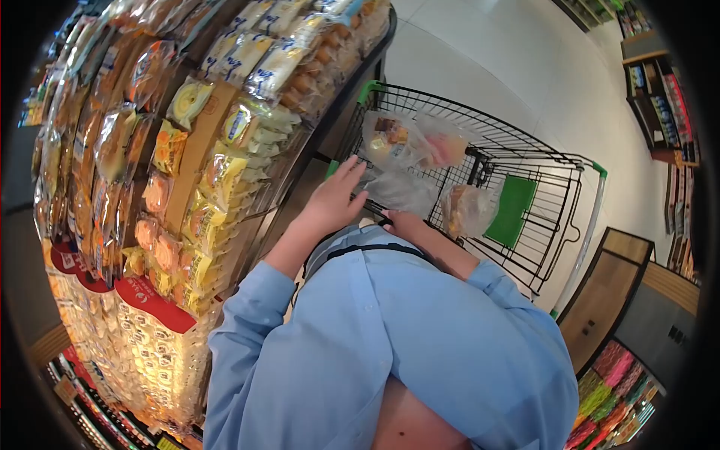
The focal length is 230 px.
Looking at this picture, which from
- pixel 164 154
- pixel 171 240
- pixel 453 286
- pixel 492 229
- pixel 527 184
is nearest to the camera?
pixel 453 286

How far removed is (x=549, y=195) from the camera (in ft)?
1.877

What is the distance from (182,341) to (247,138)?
0.595 m

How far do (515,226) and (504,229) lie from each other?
47 millimetres

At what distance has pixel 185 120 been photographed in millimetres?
348

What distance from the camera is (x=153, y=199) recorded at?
1.250 ft

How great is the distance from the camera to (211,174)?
386 millimetres

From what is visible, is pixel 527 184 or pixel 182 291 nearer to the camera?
pixel 182 291

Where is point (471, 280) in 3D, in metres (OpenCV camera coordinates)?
(0.214, 0.112, 0.383)

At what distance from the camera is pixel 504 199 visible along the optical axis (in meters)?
0.734

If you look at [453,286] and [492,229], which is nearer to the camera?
[453,286]

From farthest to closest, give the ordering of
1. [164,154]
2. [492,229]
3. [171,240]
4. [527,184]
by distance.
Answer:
[492,229]
[527,184]
[171,240]
[164,154]

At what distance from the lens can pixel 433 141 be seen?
774 millimetres

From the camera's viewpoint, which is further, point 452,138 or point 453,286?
point 452,138

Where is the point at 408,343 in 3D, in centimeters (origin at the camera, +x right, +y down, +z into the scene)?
(5.6, 13.3, 22.0)

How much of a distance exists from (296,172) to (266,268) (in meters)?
0.418

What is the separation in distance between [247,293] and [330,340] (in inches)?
6.63

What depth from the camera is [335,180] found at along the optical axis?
0.425m

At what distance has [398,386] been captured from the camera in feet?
0.600

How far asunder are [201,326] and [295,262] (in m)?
0.465

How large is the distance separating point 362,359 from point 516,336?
0.595ft

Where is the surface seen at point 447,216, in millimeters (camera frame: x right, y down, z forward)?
(368, -15, 892)

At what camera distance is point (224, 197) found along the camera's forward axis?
40.0 cm
